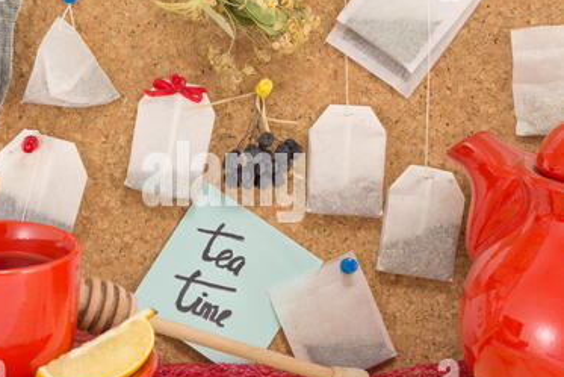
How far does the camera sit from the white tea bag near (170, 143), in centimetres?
70.5 centimetres

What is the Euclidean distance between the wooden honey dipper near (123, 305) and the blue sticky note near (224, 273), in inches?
3.2 inches

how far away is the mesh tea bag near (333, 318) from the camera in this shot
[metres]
0.719 metres

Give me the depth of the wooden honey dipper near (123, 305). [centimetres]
65.4 centimetres

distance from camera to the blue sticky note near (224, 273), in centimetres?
71.6 centimetres

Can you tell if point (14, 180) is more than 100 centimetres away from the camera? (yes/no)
No

